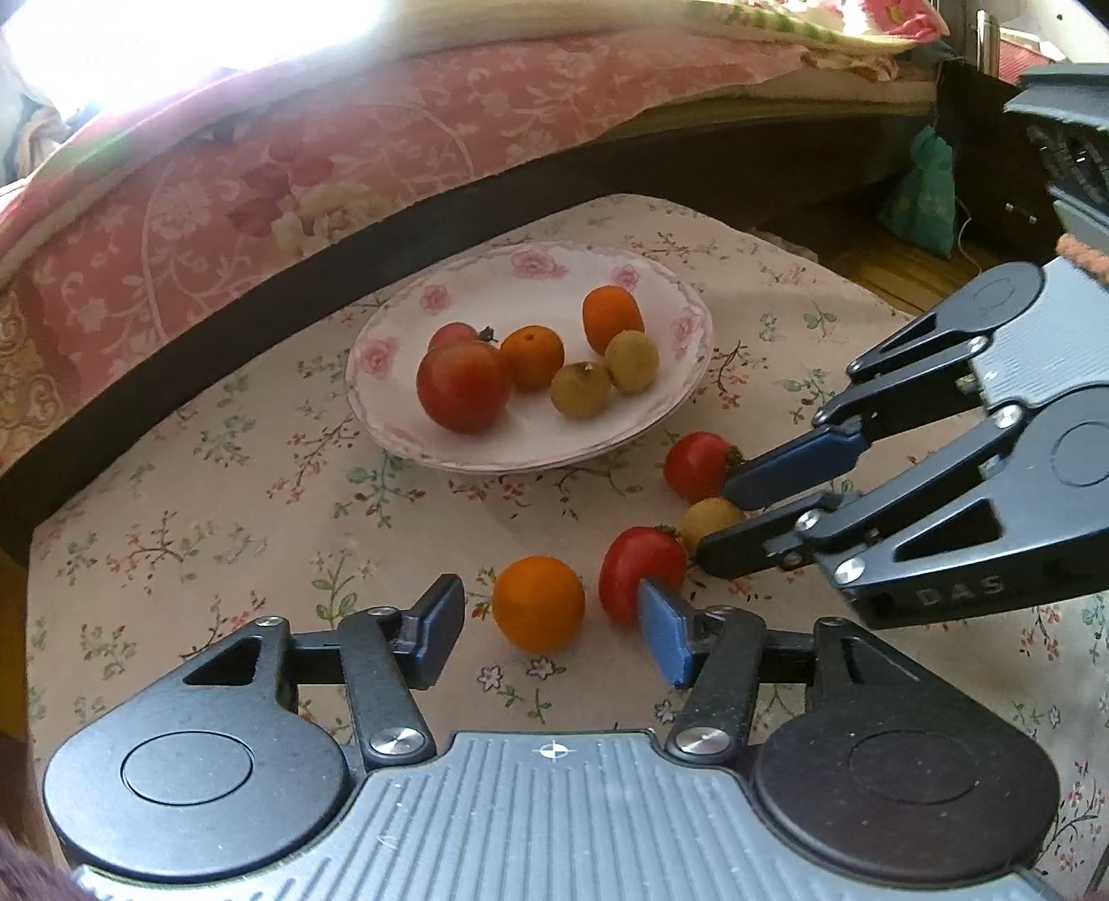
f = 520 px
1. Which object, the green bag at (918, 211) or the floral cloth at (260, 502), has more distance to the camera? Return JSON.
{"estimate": "green bag"}
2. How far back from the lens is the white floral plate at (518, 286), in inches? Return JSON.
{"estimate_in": 12.0}
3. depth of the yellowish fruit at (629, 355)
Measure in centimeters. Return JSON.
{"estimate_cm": 22.8}
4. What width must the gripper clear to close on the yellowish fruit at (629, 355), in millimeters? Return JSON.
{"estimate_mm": 25}
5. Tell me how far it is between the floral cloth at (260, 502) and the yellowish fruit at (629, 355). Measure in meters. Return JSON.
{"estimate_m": 0.195}
